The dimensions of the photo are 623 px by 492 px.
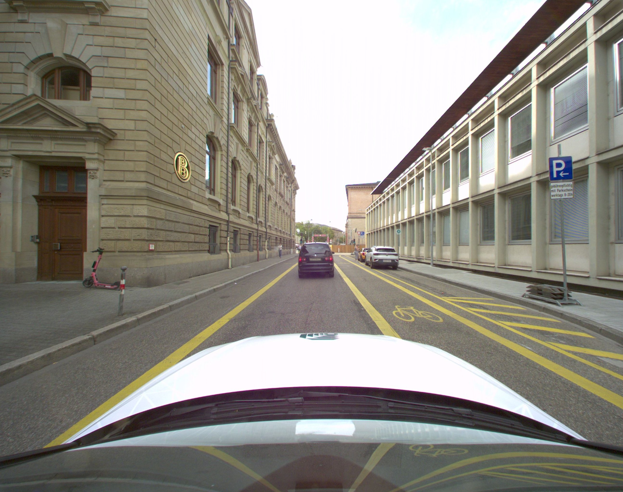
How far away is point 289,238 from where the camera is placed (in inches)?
1768

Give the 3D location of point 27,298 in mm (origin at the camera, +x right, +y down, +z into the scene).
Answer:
(-7200, 1314, 5823)

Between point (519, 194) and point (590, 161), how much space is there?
9.85 ft

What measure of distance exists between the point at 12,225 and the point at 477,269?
19404mm

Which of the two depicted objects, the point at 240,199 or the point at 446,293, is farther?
the point at 240,199

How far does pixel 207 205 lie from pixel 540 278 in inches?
604

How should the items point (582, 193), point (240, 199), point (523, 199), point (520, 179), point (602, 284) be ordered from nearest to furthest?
point (602, 284) < point (582, 193) < point (520, 179) < point (523, 199) < point (240, 199)

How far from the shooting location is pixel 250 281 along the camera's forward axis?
1078cm

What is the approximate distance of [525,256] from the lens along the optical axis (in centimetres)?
995

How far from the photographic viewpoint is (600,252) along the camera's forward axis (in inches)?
279

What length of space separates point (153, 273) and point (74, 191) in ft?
13.2

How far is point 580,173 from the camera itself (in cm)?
783

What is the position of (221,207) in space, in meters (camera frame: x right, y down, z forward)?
(-5.66, -2.21, 13.99)

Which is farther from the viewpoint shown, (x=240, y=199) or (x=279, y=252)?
(x=279, y=252)

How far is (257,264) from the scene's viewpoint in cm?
1856

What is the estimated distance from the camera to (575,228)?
8.00 meters

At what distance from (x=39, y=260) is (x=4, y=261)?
723mm

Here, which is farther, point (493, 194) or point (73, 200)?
point (493, 194)

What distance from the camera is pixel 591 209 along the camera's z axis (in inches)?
283

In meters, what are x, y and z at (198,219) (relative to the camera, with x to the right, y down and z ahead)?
(-5.63, -1.20, 11.21)

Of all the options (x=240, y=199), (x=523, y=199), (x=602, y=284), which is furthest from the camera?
(x=240, y=199)

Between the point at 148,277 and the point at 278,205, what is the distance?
26.5m

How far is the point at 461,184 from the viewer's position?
1459 centimetres
